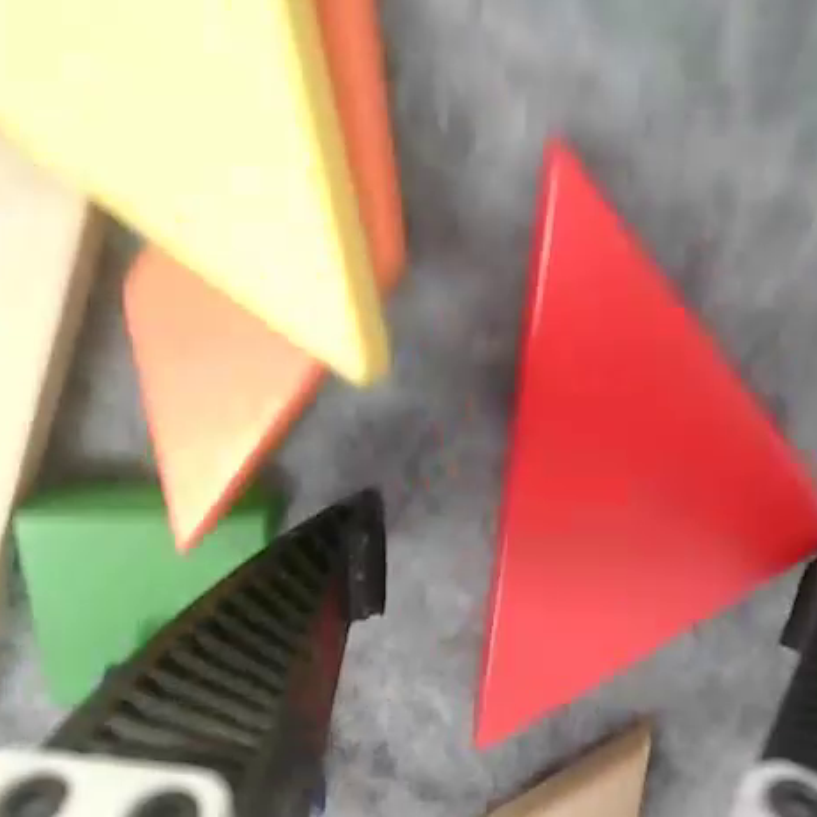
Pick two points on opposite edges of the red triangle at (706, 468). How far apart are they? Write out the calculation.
Physical size: about 4.2 cm
Endpoints: (513, 444), (811, 481)
Apparent size = sqrt((811 - 513)^2 + (481 - 444)^2) = 300 px
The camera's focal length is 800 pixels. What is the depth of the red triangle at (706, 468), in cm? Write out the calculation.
Distance = focal length * physical size / apparent size = 800 * 4.2 / 300 = 11.2 cm
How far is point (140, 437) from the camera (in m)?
0.119
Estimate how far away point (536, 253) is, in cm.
9.5
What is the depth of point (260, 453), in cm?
10.4
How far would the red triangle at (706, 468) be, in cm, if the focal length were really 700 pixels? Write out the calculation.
Distance = focal length * physical size / apparent size = 700 * 4.2 / 300 = 9.8 cm
